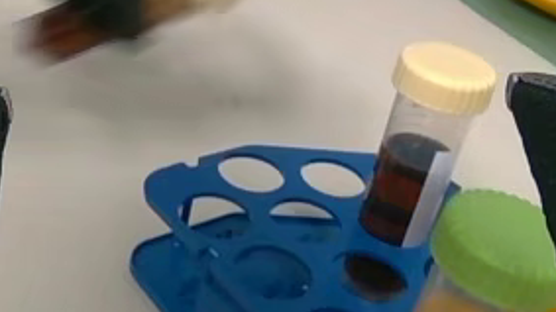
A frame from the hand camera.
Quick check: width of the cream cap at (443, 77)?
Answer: about 3.2 cm
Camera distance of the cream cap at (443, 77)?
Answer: about 25.8 cm
